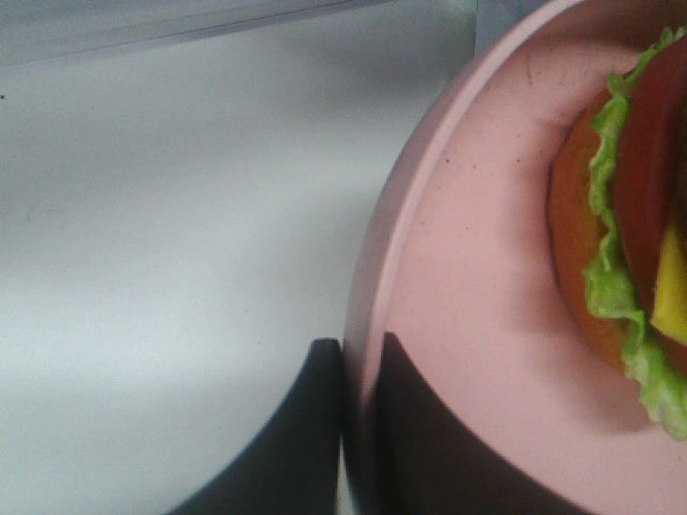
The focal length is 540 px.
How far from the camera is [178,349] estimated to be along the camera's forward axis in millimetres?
235

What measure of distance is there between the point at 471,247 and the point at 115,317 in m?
0.15

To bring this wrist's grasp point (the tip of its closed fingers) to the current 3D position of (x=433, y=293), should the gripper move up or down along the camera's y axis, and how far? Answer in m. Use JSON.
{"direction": "up", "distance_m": 0.025}

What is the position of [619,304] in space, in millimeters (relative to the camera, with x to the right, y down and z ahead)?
(68, 16, 134)

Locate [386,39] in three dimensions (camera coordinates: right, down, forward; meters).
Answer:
(0.024, -0.113, 0.305)

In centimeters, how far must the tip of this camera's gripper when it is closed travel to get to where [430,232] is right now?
4.9

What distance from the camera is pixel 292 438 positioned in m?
0.08

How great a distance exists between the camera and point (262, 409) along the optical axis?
0.25 metres

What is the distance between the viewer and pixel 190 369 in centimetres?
23.7

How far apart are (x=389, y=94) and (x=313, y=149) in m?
0.06

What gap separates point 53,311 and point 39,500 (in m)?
0.07

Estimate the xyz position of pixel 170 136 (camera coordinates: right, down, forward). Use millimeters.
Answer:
(-77, -45, 238)

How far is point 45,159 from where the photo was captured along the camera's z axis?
8.32 inches

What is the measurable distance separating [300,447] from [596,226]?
10.3 cm

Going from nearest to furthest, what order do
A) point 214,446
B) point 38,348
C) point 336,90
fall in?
1. point 38,348
2. point 214,446
3. point 336,90

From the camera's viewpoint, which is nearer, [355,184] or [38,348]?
[38,348]

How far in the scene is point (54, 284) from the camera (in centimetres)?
21.1

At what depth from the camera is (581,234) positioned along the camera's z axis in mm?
145

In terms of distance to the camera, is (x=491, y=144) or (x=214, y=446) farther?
(x=214, y=446)

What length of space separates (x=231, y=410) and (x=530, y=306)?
0.15 meters

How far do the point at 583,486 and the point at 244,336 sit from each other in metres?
0.15

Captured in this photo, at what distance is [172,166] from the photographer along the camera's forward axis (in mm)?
237

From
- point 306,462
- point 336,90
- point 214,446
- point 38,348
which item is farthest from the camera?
point 336,90

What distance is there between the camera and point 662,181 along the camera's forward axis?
0.411 feet

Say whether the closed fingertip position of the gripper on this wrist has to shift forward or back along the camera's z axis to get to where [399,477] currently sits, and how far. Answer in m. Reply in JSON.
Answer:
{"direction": "back", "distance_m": 0.046}

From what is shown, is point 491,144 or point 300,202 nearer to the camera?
point 491,144

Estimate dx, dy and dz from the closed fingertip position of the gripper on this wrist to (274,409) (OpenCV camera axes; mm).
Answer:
(-38, 43, 142)
